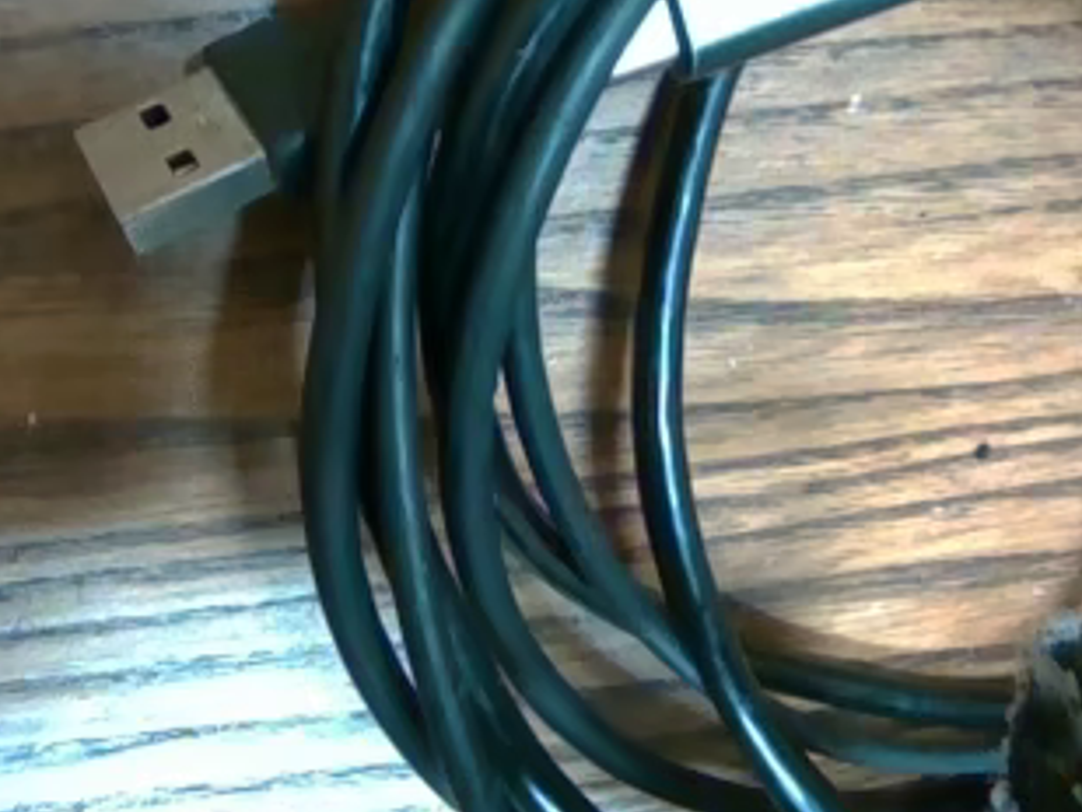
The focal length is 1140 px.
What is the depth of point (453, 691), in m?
0.10
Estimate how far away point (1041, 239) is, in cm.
12.5
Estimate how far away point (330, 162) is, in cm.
8.7
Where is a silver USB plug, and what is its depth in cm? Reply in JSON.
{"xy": [173, 148], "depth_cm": 8.9}
